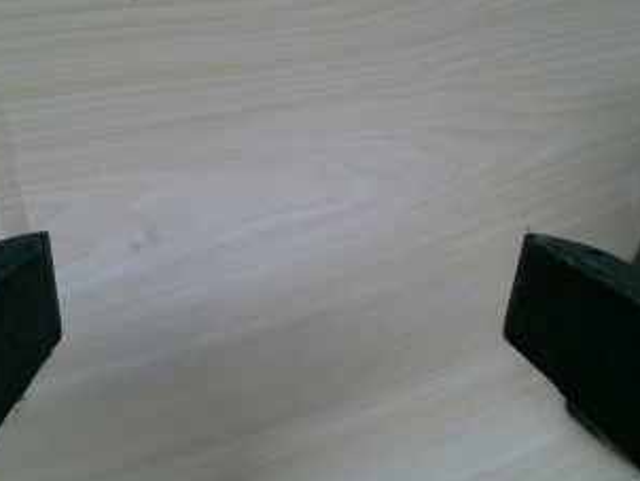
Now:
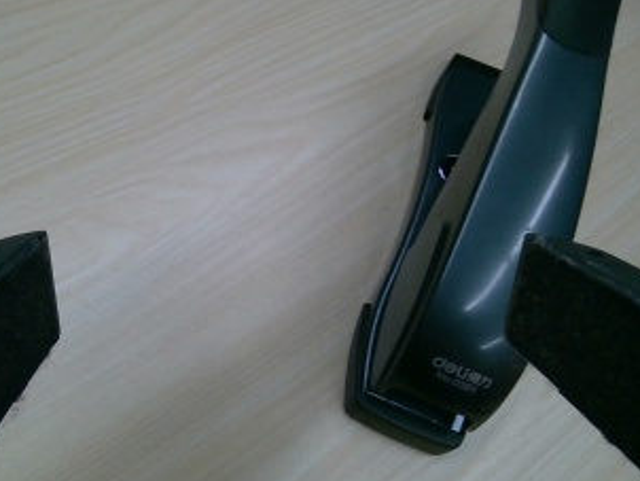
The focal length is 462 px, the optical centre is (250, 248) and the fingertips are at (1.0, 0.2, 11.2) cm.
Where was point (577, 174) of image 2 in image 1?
out of view
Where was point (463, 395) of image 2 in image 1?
out of view
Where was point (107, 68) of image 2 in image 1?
[362, 23]
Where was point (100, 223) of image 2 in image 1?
[348, 165]
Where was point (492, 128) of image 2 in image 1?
out of view
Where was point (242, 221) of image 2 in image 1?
[481, 199]
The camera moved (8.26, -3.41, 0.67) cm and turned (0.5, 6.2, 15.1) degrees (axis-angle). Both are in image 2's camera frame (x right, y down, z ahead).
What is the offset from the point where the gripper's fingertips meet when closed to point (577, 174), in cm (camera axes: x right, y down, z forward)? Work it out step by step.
In image 1: out of view, so can't triangulate
Depth ≈ 16.4 cm
Right of the camera ≈ 11.8 cm
Down from the camera ≈ -2.6 cm
Offset = (right, down, depth) - fingertips = (11.8, -2.6, 16.4) - (1.0, 0.2, 11.2) = (10.8, -2.8, 5.2) cm
If I closed now, would that point be between the fingertips? no
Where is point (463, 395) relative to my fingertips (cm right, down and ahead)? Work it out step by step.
In image 1: out of view, so can't triangulate
Depth ≈ 15.7 cm
Right of the camera = (x - centre x) * depth / focal length = (463 - 250) * 15.7 / 462 = 7.2 cm
Down from the camera = (y - centre y) * depth / focal length = (395 - 248) * 15.7 / 462 = 5.0 cm
Offset = (right, down, depth) - fingertips = (7.2, 5.0, 15.7) - (1.0, 0.2, 11.2) = (6.2, 4.8, 4.5) cm
If I closed now, would that point be between the fingertips? no
